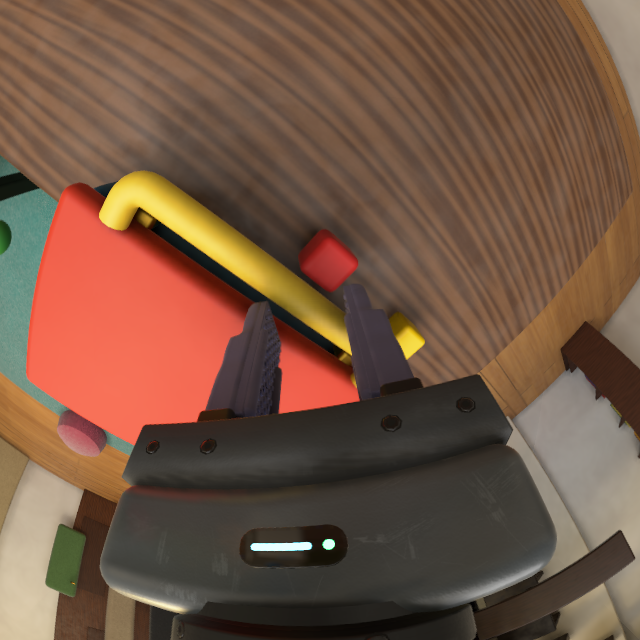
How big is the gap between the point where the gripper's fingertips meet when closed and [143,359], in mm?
111

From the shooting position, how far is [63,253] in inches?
4.53

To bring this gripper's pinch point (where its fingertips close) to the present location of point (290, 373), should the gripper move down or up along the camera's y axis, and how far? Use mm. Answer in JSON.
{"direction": "down", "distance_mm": 36}

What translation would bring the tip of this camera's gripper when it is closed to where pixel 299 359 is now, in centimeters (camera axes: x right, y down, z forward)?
(-0.7, 2.6, 2.1)

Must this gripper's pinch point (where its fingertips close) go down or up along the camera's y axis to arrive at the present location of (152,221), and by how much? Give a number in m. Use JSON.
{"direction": "up", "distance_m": 0.052}

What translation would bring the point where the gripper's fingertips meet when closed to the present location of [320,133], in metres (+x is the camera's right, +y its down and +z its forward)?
(0.005, -0.138, 0.033)

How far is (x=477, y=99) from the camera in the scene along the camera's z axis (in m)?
0.175

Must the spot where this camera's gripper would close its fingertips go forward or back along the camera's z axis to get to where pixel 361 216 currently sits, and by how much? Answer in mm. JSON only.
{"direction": "forward", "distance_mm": 72}

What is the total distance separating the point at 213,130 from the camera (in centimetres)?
17.3

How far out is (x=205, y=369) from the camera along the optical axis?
0.169m

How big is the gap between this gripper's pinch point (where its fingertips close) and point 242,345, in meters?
0.049

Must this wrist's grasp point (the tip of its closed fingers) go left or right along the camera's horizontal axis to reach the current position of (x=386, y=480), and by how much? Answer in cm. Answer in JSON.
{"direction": "right", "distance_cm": 1.8}

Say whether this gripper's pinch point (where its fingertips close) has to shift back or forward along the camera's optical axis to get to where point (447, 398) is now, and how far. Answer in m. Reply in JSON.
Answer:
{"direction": "back", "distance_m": 0.093}

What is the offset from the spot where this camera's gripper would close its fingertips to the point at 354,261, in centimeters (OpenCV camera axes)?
(3.1, -4.1, 5.7)

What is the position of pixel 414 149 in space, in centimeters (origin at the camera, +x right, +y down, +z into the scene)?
(7.7, -13.9, 19.9)

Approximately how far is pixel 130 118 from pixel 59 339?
0.570 feet

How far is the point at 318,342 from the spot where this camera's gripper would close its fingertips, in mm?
56

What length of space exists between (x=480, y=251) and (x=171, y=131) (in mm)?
298

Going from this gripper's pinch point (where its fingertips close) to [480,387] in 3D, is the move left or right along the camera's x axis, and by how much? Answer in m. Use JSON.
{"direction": "right", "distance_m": 0.043}

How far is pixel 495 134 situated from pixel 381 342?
0.807ft
